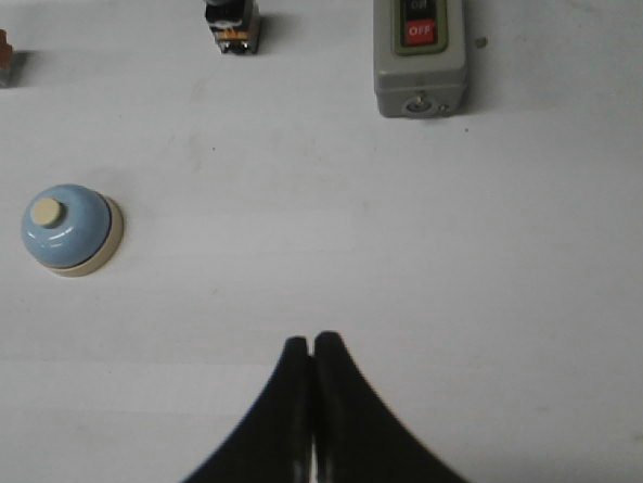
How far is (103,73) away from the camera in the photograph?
0.437 meters

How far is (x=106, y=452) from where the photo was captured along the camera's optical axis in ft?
1.073

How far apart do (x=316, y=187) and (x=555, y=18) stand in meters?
0.218

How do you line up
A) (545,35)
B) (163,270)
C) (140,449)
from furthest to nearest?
(545,35) > (163,270) > (140,449)

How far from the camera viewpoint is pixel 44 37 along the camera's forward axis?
461mm

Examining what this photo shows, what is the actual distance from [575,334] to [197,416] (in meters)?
0.228

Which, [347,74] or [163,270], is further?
[347,74]

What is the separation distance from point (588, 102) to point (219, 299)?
283 millimetres

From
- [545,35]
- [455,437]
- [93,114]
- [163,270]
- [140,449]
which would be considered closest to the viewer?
[455,437]

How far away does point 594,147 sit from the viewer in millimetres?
357

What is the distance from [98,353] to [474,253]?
252 millimetres

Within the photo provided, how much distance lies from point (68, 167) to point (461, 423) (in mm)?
331

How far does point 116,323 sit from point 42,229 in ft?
0.256

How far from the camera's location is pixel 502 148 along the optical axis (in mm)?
366

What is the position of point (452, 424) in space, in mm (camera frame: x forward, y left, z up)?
(306, -74, -103)

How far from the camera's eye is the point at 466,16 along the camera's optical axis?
16.15 inches

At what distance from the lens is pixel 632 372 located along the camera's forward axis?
0.997ft

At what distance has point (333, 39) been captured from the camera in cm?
42.0

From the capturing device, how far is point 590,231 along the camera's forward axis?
0.336m

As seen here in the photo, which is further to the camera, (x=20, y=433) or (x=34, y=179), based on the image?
(x=34, y=179)

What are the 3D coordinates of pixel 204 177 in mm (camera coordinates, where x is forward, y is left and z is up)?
(389, 86, 47)

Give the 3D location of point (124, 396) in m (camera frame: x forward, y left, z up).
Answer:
(0.338, 0.124, -0.098)
